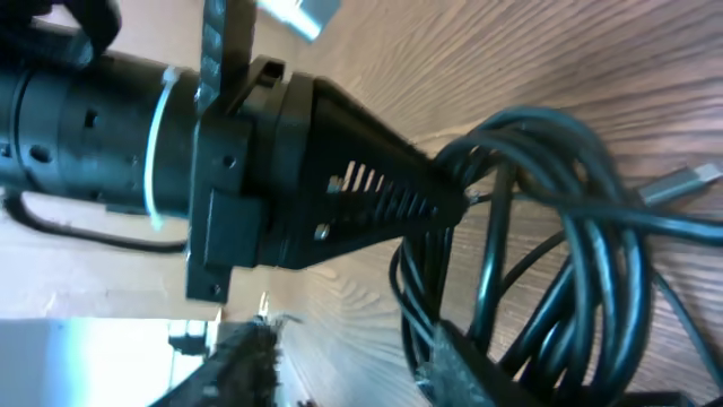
Point (76, 377) is it farther from camera than the plug at (684, 181)?
Yes.
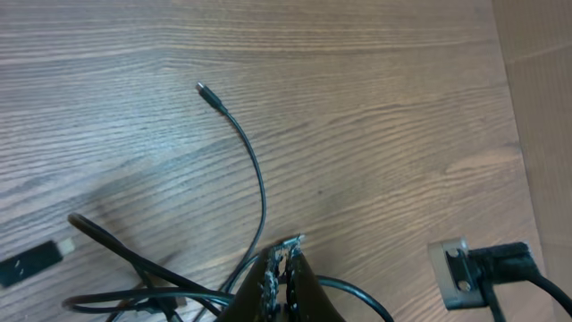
The black plug at (31, 262) is it farther from camera than point (458, 151)?
No.
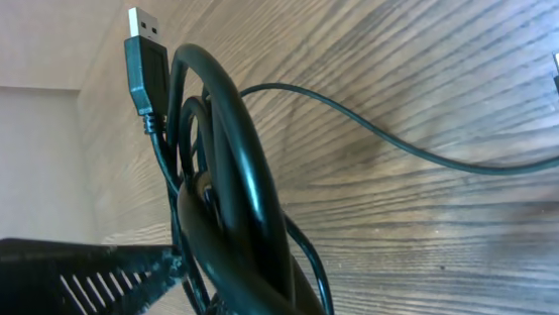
Point (351, 217) is it farther from camera than point (151, 287)?
Yes.
